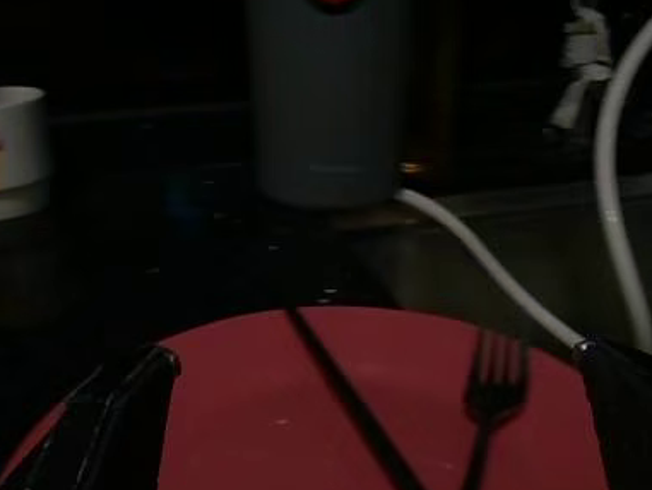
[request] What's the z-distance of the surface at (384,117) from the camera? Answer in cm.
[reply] ~49.7 cm.
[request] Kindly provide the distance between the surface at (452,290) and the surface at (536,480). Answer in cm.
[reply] ~32.7 cm.
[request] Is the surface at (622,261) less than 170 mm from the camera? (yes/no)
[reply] No.
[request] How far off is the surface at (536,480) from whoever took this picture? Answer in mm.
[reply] ~237 mm.
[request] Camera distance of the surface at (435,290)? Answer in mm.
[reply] ~555 mm.
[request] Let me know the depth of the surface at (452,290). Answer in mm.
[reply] ~560 mm.
